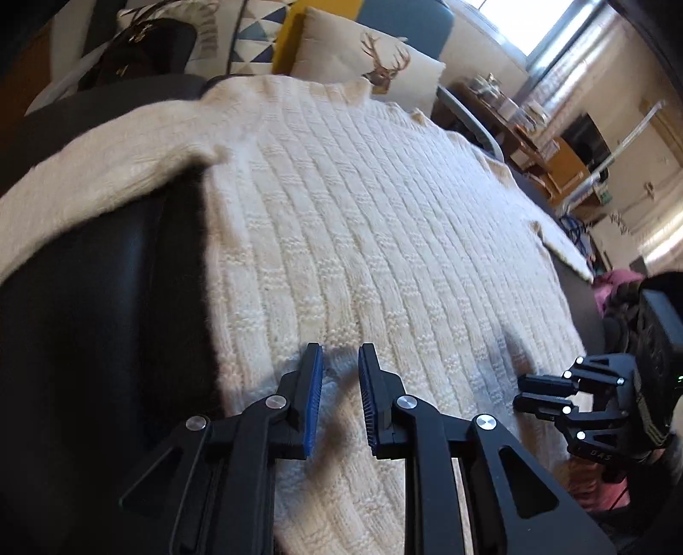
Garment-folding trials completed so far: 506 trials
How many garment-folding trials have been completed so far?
506 trials
What's the distance from my viewpoint to point (347, 461)? Tell me briefly.
Somewhere near 10.6 cm.
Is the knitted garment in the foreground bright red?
No, the knitted garment is cream-coloured.
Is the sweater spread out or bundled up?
The sweater is spread out flat with its sleeves extended to the sides.
Which one's further back, the cushions near (384, 64) or the sweater near (376, 222)? Tell me briefly.
Probably the cushions.
Measure the sweater near (376, 222) to the cushions near (384, 64), straight line. Tell me briefly.
~73.7 cm
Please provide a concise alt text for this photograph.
A cream knitted sweater lies on a black surface in front of robotic grippers, with cushions and a cluttered desk in the background.
